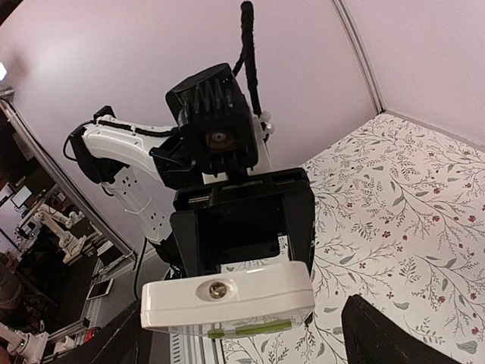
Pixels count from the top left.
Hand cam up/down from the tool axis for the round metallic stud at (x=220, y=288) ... up
